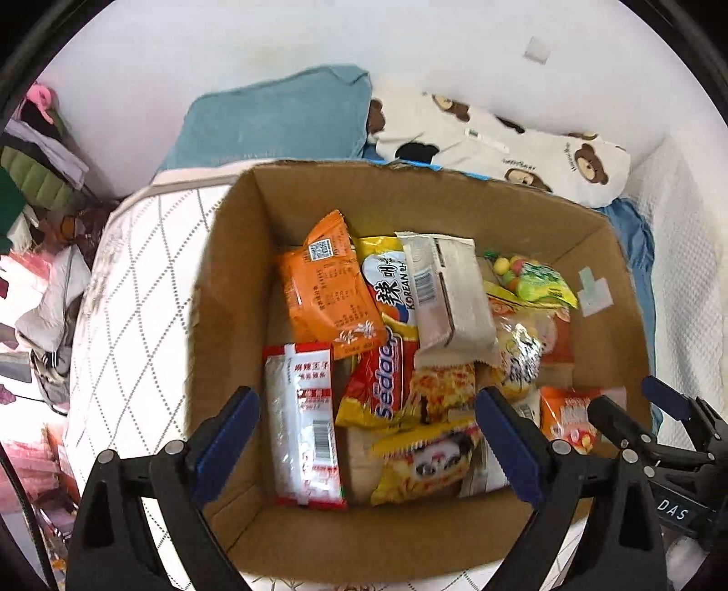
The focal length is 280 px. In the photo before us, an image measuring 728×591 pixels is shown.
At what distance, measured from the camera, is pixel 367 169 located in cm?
16.5

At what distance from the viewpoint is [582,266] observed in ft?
0.75

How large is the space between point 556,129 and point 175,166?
1.37m

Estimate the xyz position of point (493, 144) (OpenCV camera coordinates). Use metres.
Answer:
(0.412, -0.524, 0.709)

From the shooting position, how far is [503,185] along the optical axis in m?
0.17

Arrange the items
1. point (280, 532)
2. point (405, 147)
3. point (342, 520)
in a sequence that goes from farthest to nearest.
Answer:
point (405, 147) → point (342, 520) → point (280, 532)

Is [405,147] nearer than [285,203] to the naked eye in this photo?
No

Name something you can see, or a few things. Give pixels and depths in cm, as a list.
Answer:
- brown cardboard box (237,282): 17.0 cm
- pale grey oblong wrapper (452,298): 18.3 cm

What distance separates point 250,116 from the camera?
27.58 inches

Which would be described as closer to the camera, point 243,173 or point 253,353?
point 243,173

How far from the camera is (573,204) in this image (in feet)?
0.59

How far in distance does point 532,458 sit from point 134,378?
0.32 meters

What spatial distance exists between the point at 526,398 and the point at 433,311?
106 mm

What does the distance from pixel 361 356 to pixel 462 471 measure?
11.2 cm

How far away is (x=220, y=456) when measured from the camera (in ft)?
0.23

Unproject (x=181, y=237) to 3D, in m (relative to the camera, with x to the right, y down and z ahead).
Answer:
(-0.197, -0.077, 0.246)

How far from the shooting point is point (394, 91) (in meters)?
0.69

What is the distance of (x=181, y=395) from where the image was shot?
0.21m
